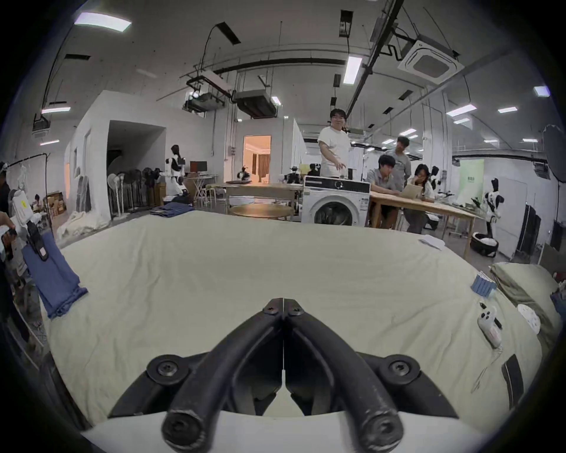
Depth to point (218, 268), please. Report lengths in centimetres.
I'd say 45.5 centimetres.
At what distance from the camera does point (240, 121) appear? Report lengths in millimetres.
Depth: 5715 millimetres.
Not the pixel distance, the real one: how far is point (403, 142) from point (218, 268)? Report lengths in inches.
108.0 inches or so.
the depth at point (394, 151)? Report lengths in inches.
Roughly 79.6 inches from the viewpoint.
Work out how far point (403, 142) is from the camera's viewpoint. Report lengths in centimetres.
183.3 centimetres, roughly.
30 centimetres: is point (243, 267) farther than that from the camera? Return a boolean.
true
